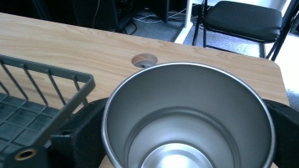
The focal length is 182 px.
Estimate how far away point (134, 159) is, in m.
0.115
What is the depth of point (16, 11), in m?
1.265
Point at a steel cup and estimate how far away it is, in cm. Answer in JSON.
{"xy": [188, 138], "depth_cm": 12.8}
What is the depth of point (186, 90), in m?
0.111
